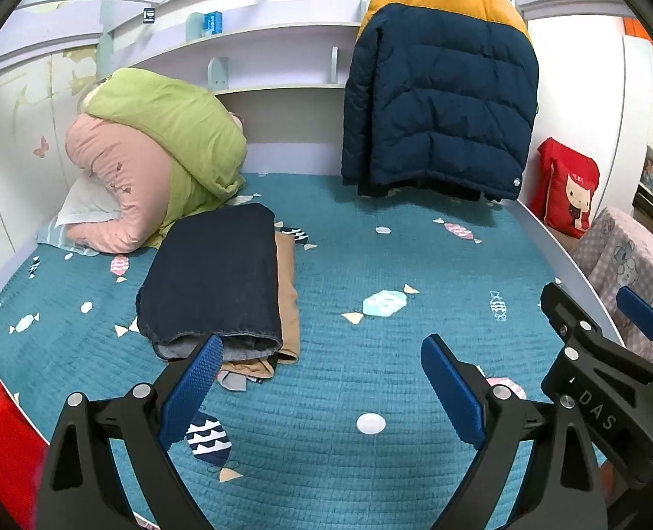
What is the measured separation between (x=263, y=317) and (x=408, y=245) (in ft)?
1.604

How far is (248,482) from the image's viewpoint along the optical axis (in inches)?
10.24

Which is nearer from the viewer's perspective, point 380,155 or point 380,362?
point 380,362

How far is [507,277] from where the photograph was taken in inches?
23.33

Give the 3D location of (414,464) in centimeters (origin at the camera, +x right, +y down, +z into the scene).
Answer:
(12.6, 28.4, 28.3)

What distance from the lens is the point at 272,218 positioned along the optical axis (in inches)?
20.24

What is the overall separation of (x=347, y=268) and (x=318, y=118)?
0.650 metres

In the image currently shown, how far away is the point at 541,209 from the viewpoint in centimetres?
90.5

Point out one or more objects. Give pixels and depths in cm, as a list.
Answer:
- bed [409,482]: 26.1 cm

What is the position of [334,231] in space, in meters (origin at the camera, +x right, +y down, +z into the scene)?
(0.024, -0.094, 0.748)

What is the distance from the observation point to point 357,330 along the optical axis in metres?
0.496

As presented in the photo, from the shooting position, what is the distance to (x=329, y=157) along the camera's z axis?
3.361 feet

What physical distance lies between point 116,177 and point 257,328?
0.599 meters

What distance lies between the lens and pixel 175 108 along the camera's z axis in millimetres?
583

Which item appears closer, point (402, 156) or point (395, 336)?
point (395, 336)

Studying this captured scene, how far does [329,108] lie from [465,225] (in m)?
0.655

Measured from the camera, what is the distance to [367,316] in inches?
20.53

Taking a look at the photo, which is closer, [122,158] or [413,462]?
[413,462]
